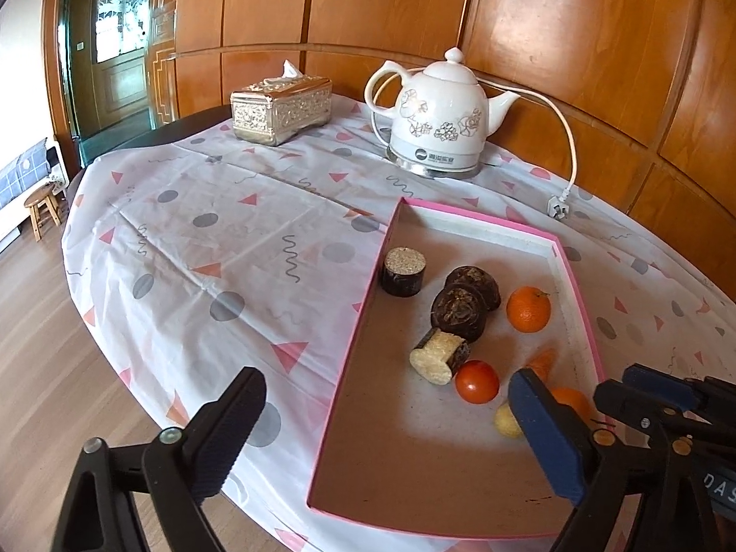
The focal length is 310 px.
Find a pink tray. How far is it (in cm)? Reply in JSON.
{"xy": [410, 457], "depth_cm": 16.7}
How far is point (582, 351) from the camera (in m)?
0.223
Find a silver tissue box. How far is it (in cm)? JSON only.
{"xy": [271, 110], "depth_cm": 43.3}
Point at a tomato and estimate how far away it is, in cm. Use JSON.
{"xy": [475, 382], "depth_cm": 18.6}
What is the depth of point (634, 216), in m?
0.437
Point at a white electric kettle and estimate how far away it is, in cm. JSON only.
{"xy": [444, 117], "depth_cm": 38.4}
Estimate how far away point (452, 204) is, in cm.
38.7
